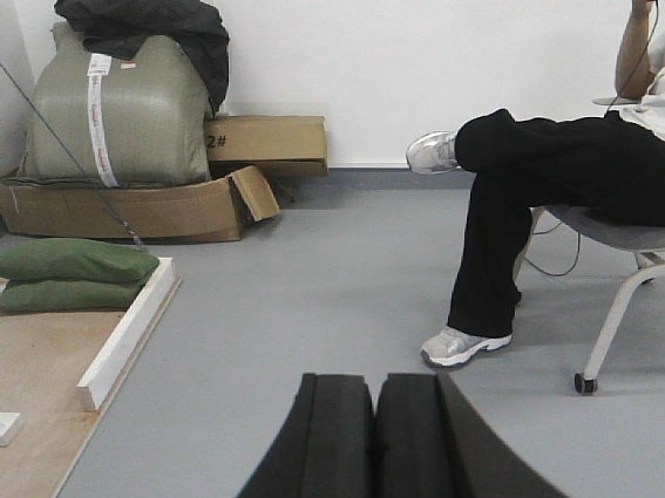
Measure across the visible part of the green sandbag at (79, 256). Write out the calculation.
Real span ≈ 12.2 cm
Edges: (79, 278), (80, 239)
Span in the image = √((80 − 79)² + (278 − 239)²) = 39 px
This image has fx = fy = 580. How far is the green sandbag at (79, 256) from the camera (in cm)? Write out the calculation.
Depth = focal length × real span ÷ span in the image = 580 × 12.2 ÷ 39 = 181.4 cm
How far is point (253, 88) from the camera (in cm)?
254.2
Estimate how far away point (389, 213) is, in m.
2.504
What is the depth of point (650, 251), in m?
1.314
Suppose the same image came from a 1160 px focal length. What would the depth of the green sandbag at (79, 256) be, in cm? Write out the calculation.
Depth = focal length × real span ÷ span in the image = 1160 × 12.2 ÷ 39 = 362.9 cm
